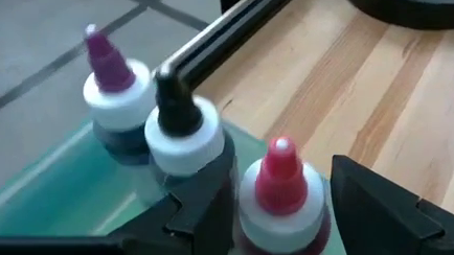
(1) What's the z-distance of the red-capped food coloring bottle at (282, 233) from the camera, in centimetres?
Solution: Roughly 9.5 cm.
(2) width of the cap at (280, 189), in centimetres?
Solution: Roughly 1.2 cm.
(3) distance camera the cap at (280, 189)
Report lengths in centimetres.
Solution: Roughly 9.0 cm.
